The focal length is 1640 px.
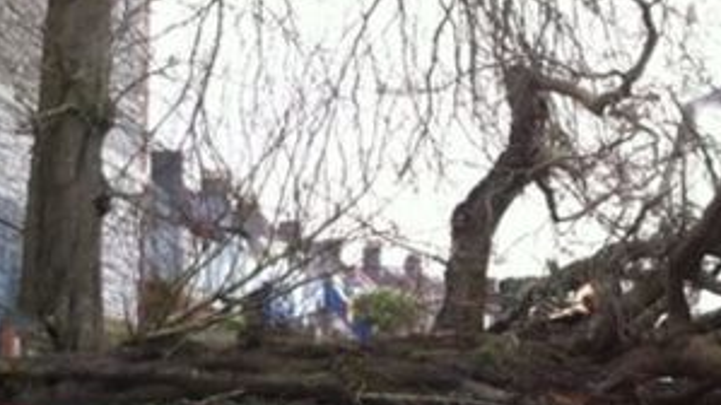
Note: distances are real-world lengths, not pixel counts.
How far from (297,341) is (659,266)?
370cm

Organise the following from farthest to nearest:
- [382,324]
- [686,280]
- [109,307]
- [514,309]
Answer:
[109,307] → [382,324] → [514,309] → [686,280]

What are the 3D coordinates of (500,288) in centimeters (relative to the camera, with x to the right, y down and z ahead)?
(155, 95, 1824)

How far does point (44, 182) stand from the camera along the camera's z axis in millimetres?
18701

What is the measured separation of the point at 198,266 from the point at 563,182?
438 cm

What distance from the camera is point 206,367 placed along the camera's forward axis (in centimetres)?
1582

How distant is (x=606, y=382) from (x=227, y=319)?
16.4ft

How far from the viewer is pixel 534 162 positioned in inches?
693

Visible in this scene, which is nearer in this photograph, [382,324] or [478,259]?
[478,259]

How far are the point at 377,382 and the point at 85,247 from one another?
15.0 feet

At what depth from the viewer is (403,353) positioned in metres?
15.8

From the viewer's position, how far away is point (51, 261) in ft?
60.5

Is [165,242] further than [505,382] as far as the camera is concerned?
Yes

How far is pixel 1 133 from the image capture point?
2827 cm

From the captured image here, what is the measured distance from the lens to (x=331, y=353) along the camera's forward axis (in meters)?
16.0

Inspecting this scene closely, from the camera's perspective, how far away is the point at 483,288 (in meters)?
18.3

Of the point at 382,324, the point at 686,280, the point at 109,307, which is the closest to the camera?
the point at 686,280

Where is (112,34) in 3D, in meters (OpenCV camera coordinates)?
(-2.86, -1.95, 19.41)

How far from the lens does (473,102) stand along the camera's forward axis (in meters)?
17.5

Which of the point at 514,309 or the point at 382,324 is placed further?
the point at 382,324

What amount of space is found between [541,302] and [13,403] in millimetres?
5473

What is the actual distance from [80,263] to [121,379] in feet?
10.1

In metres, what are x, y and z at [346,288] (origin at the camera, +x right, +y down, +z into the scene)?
(-0.18, 1.10, 21.35)
